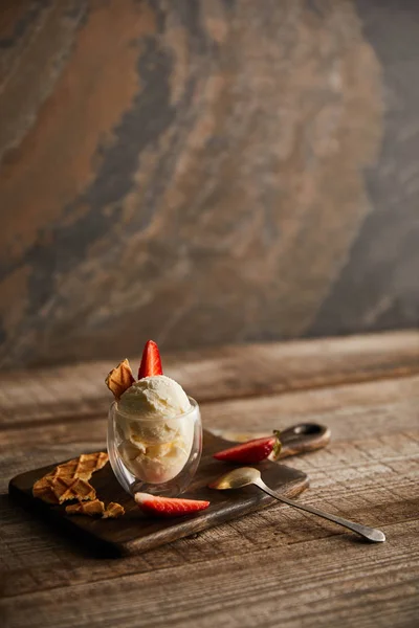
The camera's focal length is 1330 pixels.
which bigger the dessert in glass near (x=153, y=428) vs the strawberry slice near (x=168, y=506): the dessert in glass
the dessert in glass near (x=153, y=428) width across: 6.7 cm
Euclidean distance the golden spoon near (x=258, y=481) to the wooden cutting board near (x=153, y=528): 10.3 cm
